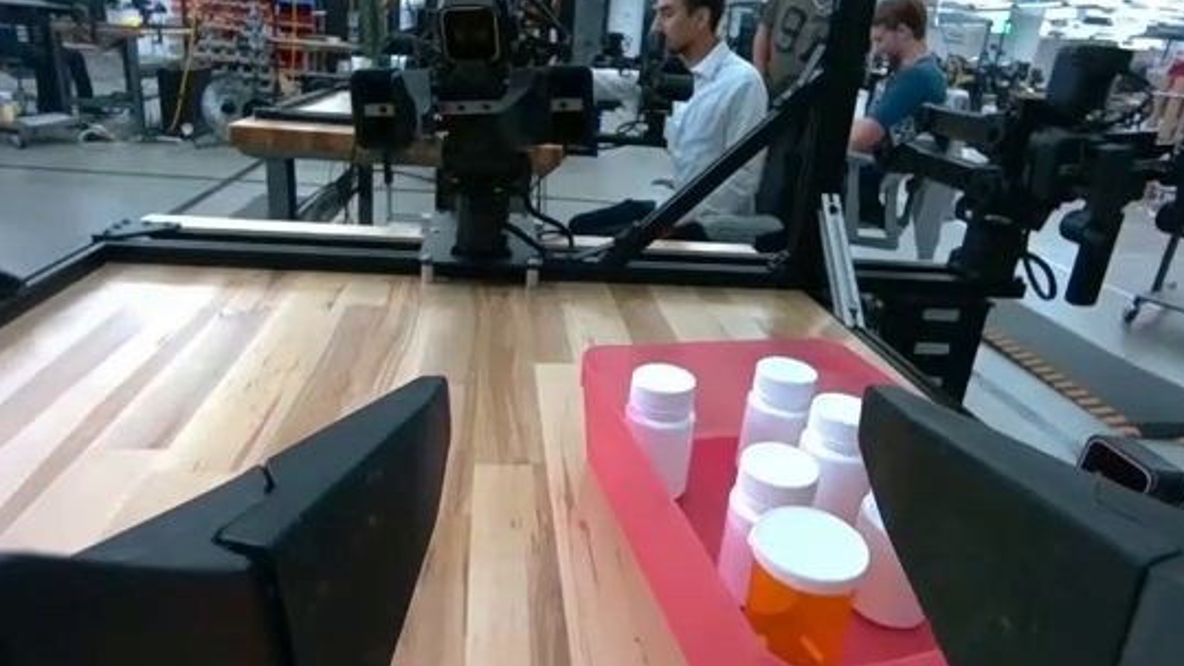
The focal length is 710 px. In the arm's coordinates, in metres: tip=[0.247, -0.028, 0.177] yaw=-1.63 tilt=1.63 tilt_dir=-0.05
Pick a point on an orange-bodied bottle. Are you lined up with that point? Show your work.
Orange-bodied bottle: pixel (809, 546)
Spot straight below the gripper: below the image
Error right in the image ≈ 0.082 m
Error up in the image ≈ 0.146 m
Image right, in the arm's axes = (cos(yaw), sin(yaw)) = (cos(-1.63), sin(-1.63)) = (-0.059, -0.998)
Image up, in the arm's axes = (-sin(yaw), cos(yaw)) = (0.998, -0.059)
Move = error right × image right + error up × image up = 0.082 × (-0.059, -0.998) + 0.146 × (0.998, -0.059) = (0.141, -0.090) m
Goal = tip + move = (0.247, -0.028) + (0.141, -0.090) = (0.388, -0.118) m
Length of the move = √(0.141² + (-0.090)²) = 0.167 m
Lined up (within 0.02 m)? 0.167 ≥ 0.02, so no
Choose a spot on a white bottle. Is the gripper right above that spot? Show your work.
White bottle: pixel (776, 484)
Spot straight below the gripper: below the image
Error right in the image ≈ 0.075 m
Error up in the image ≈ 0.180 m
Image right, in the arm's axes = (cos(yaw), sin(yaw)) = (cos(-1.63), sin(-1.63)) = (-0.059, -0.998)
Image up, in the arm's axes = (-sin(yaw), cos(yaw)) = (0.998, -0.059)
Move = error right × image right + error up × image up = 0.075 × (-0.059, -0.998) + 0.180 × (0.998, -0.059) = (0.175, -0.085) m
Goal = tip + move = (0.247, -0.028) + (0.175, -0.085) = (0.422, -0.113) m
Length of the move = √(0.175² + (-0.085)²) = 0.195 m
Lined up (within 0.02 m)? 0.195 ≥ 0.02, so no
